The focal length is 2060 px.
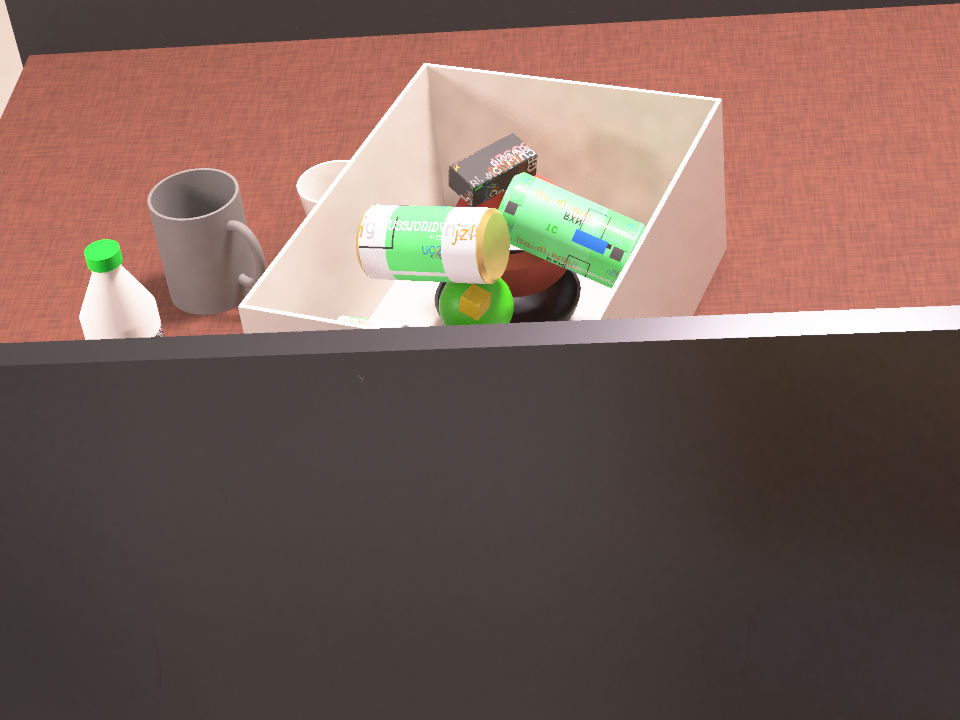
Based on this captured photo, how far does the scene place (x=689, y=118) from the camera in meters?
1.919

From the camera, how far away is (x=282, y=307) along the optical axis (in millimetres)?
1790

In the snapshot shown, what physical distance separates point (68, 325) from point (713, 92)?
0.734m

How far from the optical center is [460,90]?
2000mm

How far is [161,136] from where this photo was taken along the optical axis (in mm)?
2269

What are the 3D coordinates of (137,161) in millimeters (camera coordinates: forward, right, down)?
(2234, -372, -215)

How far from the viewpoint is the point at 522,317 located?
6.359ft

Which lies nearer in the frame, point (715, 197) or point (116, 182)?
point (715, 197)

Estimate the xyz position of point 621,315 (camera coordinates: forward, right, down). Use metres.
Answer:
(1.711, 0.118, -0.037)

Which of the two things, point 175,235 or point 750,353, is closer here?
point 750,353

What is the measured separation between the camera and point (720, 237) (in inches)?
77.70

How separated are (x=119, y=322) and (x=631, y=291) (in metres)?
0.434

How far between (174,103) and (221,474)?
1.230 meters

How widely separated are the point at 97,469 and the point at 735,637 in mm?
385

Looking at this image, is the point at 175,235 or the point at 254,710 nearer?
the point at 254,710

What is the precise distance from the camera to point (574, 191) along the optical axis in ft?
6.642

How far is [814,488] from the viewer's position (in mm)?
1137
